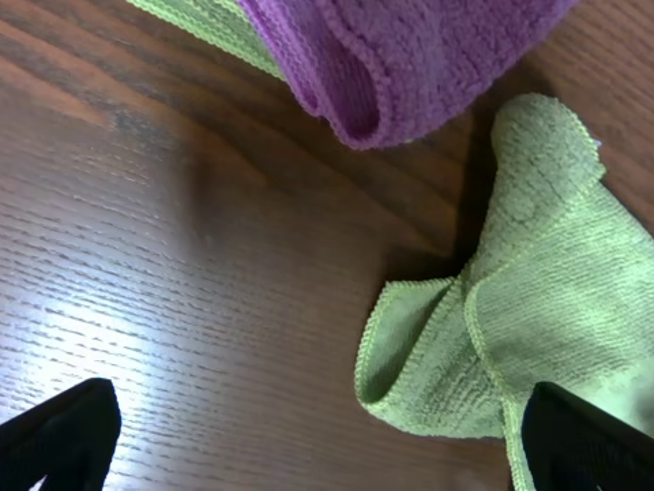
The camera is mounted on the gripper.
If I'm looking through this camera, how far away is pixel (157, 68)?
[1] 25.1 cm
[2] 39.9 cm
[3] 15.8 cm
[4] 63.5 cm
3
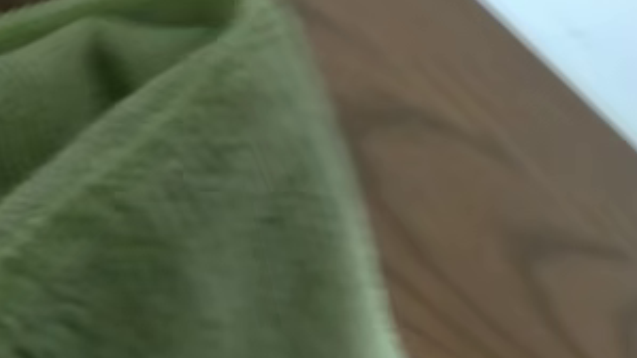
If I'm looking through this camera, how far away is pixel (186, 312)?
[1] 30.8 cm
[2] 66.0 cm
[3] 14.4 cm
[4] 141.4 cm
3
